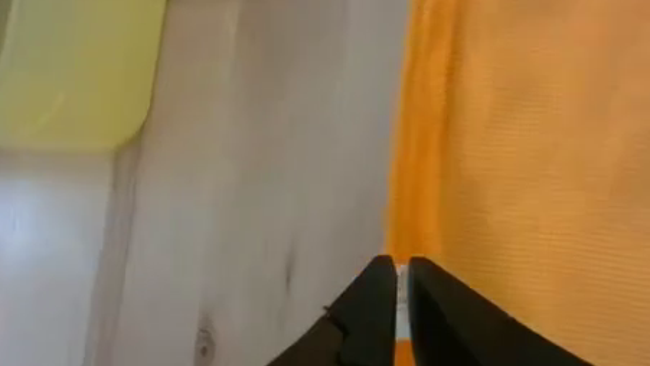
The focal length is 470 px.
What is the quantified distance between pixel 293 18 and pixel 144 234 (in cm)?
9.9

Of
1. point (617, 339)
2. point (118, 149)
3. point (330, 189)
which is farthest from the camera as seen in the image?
point (118, 149)

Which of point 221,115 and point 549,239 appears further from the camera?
point 221,115

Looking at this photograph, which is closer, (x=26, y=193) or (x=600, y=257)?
(x=600, y=257)

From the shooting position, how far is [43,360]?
180 mm

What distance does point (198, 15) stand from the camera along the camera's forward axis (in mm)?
191

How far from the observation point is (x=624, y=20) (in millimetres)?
148

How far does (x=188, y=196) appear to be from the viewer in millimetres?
178

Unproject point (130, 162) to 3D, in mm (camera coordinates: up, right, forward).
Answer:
(8, -75, 186)

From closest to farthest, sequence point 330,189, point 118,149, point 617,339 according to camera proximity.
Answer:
point 617,339 < point 330,189 < point 118,149

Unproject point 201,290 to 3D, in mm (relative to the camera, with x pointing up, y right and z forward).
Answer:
(-39, -44, 170)

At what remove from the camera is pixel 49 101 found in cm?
15.5

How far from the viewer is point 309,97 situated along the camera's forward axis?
6.79 inches

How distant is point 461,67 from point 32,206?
17.4 centimetres

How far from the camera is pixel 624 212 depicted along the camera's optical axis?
13.7 cm

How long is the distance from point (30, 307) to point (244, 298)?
88mm

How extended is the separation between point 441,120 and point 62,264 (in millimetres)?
153

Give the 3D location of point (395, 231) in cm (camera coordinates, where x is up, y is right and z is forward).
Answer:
(-1.6, 2.3, 15.0)

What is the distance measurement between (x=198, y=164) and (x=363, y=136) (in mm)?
63

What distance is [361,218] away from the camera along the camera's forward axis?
0.160m

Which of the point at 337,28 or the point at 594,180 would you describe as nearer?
the point at 594,180

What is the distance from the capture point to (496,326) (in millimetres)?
68

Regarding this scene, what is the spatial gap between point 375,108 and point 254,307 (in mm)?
82
